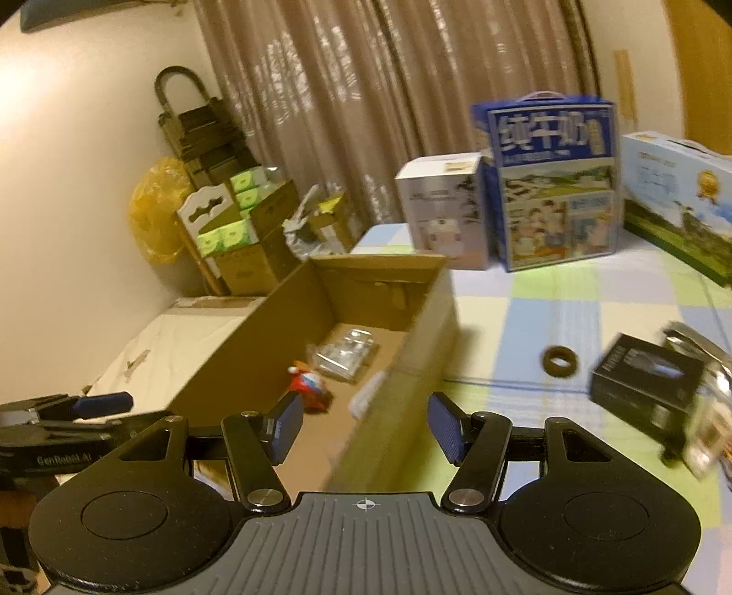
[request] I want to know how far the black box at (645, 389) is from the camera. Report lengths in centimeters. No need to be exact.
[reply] 25 cm
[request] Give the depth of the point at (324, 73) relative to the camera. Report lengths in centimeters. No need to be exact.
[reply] 136 cm
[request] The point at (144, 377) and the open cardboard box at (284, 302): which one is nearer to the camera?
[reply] the open cardboard box at (284, 302)
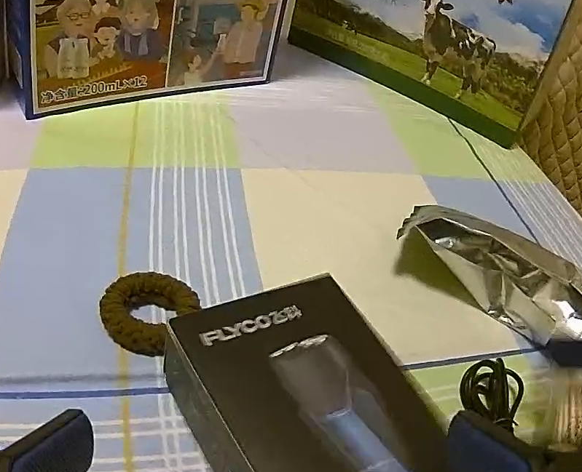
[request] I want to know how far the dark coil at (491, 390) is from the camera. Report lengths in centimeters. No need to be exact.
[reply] 26 cm
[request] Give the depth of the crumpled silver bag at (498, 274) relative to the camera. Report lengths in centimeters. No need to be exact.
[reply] 30 cm
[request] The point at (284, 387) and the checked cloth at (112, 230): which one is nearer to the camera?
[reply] the point at (284, 387)
